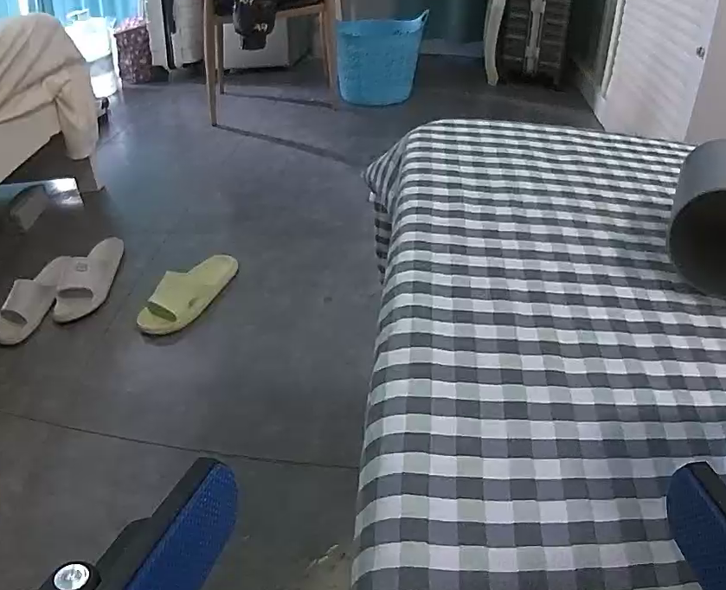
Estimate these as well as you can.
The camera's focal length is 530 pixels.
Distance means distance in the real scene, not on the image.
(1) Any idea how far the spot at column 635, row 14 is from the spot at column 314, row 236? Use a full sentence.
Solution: The spot at column 314, row 236 lies at a distance from the spot at column 635, row 14 of about 1.3 m.
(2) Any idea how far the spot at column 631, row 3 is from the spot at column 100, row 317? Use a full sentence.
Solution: The spot at column 100, row 317 lies at a distance from the spot at column 631, row 3 of about 1.9 m.
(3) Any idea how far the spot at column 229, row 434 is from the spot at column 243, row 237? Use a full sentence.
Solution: The spot at column 243, row 237 lies at a distance from the spot at column 229, row 434 of about 0.6 m.
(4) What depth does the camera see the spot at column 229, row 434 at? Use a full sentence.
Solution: The depth of the spot at column 229, row 434 is 0.8 m.
